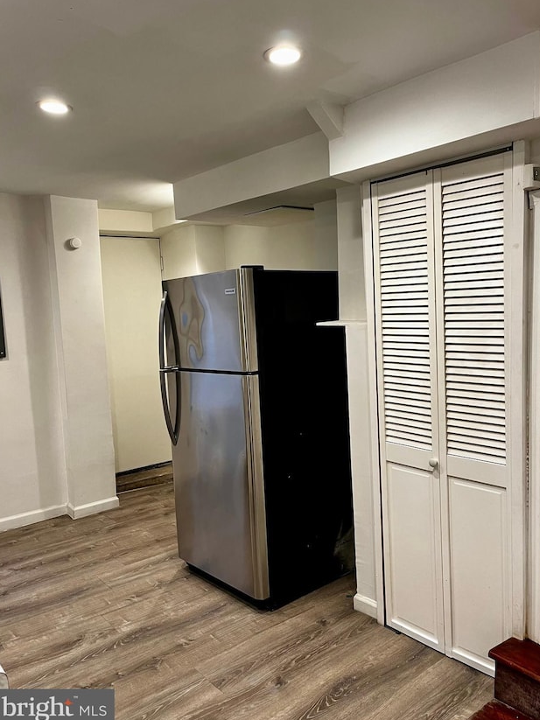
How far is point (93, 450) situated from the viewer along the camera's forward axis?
4.42 m

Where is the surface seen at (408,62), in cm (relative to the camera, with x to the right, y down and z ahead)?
(49, -105, 201)

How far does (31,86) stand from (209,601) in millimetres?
2506

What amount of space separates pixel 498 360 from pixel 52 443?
3.39 meters

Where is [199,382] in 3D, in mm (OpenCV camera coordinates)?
(-381, 122, 3107)

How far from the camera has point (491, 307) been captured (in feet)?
7.02

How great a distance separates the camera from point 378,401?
2.59 m

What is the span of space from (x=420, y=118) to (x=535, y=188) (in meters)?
0.49

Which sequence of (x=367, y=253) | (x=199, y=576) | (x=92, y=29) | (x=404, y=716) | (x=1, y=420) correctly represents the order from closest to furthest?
(x=92, y=29), (x=404, y=716), (x=367, y=253), (x=199, y=576), (x=1, y=420)

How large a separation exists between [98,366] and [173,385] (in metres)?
1.35

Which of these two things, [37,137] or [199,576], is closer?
[37,137]

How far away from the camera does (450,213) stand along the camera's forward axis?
222 cm

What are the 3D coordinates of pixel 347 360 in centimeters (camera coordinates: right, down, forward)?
(38, 0, 287)

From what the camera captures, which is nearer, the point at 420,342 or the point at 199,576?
the point at 420,342

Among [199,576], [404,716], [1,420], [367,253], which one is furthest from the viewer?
[1,420]

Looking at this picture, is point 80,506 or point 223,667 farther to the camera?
point 80,506

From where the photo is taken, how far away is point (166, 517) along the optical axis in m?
4.30

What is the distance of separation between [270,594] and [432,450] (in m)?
1.17

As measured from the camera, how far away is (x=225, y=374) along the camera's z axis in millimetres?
2916

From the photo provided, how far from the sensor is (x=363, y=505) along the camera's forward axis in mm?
2812

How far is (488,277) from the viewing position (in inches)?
84.0

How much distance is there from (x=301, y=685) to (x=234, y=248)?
11.5 feet

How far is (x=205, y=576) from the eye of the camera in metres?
3.30
